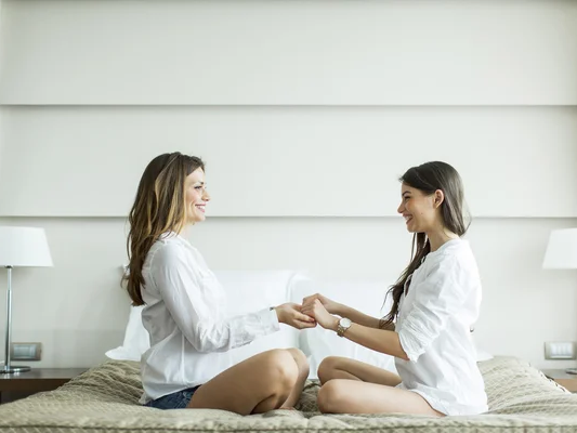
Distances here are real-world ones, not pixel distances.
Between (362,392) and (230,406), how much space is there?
0.38 m

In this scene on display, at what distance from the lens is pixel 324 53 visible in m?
3.81

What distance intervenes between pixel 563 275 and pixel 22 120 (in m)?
2.73

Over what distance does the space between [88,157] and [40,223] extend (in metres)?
0.40

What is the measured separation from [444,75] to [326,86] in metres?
0.58

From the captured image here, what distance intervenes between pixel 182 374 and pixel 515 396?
3.42 ft

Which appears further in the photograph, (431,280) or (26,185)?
(26,185)

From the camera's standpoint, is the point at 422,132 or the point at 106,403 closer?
the point at 106,403

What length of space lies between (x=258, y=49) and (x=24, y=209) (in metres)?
1.37

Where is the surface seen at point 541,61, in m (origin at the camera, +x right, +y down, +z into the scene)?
(1.23, -0.76, 3.81)

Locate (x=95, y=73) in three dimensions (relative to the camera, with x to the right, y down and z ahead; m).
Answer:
(-0.94, -0.70, 3.81)

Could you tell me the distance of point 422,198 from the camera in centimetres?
240

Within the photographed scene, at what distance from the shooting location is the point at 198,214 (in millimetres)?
2541

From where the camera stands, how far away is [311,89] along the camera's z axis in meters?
3.79

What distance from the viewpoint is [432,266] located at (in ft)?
7.51

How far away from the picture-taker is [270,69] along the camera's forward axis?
3.81 metres

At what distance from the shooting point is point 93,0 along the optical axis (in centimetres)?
383

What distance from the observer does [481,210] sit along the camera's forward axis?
12.3ft

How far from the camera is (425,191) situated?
2.39 metres

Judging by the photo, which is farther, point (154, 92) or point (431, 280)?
point (154, 92)

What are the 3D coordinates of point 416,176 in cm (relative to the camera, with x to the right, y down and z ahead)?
(39, -12, 241)
